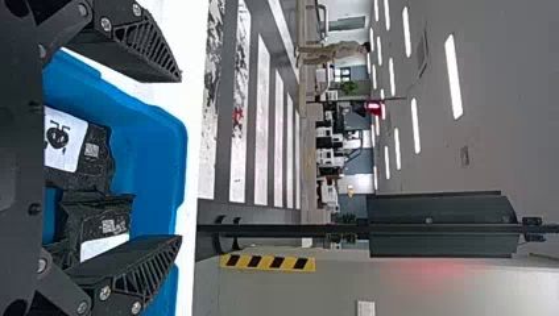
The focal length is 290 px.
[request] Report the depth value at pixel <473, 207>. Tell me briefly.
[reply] About 145cm.
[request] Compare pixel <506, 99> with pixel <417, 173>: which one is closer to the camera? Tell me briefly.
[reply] pixel <506, 99>
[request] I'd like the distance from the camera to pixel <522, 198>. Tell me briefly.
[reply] Roughly 267cm.
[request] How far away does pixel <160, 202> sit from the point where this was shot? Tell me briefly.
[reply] Its depth is about 40cm.
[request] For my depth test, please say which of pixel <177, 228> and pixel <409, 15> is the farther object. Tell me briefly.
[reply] I think pixel <409, 15>.
